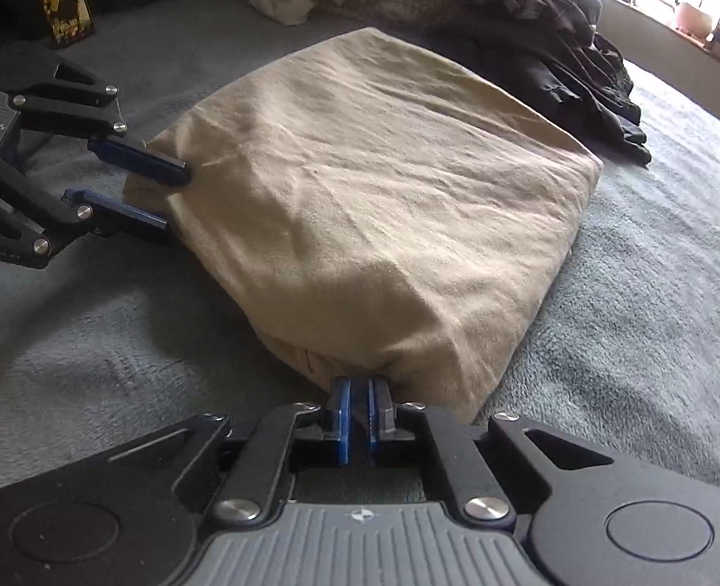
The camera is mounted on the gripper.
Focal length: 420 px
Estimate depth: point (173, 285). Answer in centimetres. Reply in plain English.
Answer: Point (173, 285) sits 20.3 centimetres from the camera.
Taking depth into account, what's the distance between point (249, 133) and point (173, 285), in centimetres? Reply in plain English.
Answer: The 3D distance between point (249, 133) and point (173, 285) comes to 9.2 centimetres.
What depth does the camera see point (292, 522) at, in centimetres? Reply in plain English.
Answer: Along the camera's viewing axis, point (292, 522) is 5.3 centimetres out.
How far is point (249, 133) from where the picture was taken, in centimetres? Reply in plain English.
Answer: Point (249, 133) lies at roughly 21.8 centimetres from the camera.
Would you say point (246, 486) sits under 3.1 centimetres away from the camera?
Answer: No.
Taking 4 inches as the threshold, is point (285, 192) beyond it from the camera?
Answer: Yes.
